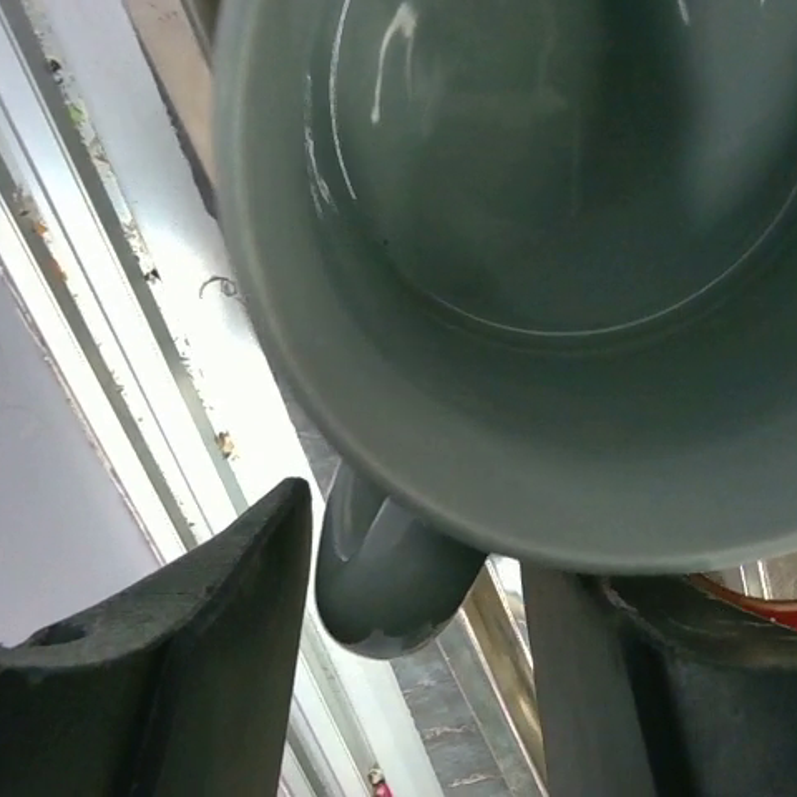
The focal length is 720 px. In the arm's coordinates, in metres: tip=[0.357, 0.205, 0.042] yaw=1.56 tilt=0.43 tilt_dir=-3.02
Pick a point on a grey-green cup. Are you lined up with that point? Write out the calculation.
Grey-green cup: pixel (671, 249)
Spot straight below the gripper: (411, 490)
Offset right in the picture: about 0.041 m
Offset up in the picture: about 0.054 m
Picture right, in the arm's axes = (cos(yaw), sin(yaw)) = (cos(1.56), sin(1.56)) = (0.011, 1.000)
Picture up, in the arm's axes = (-sin(yaw), cos(yaw)) = (-1.000, 0.011)
Move = offset right * picture right + offset up * picture up = 0.041 * (0.011, 1.000) + 0.054 * (-1.000, 0.011) = (-0.054, 0.042) m
Goal = tip + move = (0.357, 0.205) + (-0.054, 0.042) = (0.303, 0.247) m
Length of the move = sqrt((-0.054)^2 + 0.042^2) = 0.068 m
Lined up (within 0.02 m)? 0.068 >= 0.02, so no
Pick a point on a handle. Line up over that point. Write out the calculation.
Handle: pixel (397, 573)
Spot straight below the gripper: (411, 490)
Offset right in the picture: about 0.001 m
Offset up in the picture: about 0.016 m, after correcting for the viewing angle (in raw pixels, the point is below the landing spot)
Picture right, in the arm's axes = (cos(yaw), sin(yaw)) = (cos(1.56), sin(1.56)) = (0.011, 1.000)
Picture up, in the arm's axes = (-sin(yaw), cos(yaw)) = (-1.000, 0.011)
Move = offset right * picture right + offset up * picture up = 0.001 * (0.011, 1.000) + 0.016 * (-1.000, 0.011) = (-0.016, 0.001) m
Goal = tip + move = (0.357, 0.205) + (-0.016, 0.001) = (0.341, 0.206) m
Length of the move = sqrt((-0.016)^2 + 0.001^2) = 0.016 m
Lined up already (within 0.02 m)? 0.016 < 0.02, so yes
